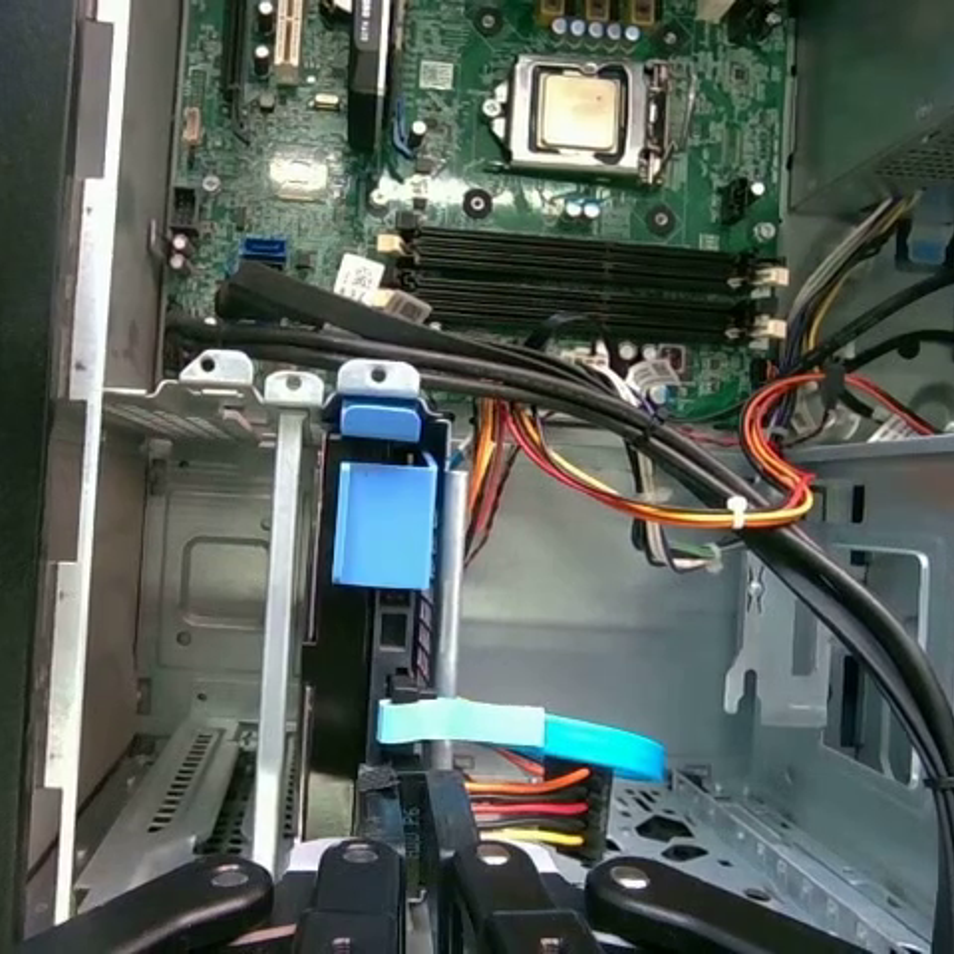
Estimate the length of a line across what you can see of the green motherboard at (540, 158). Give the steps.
Real size ≈ 24.7 cm
Edge pixels: (175, 158), (782, 158)
Size in the image = 782 − 175 = 607 px
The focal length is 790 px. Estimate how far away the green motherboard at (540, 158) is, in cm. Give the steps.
Depth = focal length × real size / size in the image = 790 × 24.7 / 607 = 32.1 cm
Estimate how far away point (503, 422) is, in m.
0.26
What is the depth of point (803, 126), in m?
0.32
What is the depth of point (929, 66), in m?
0.25
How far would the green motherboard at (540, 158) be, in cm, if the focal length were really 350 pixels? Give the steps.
Depth = focal length × real size / size in the image = 350 × 24.7 / 607 = 14.2 cm
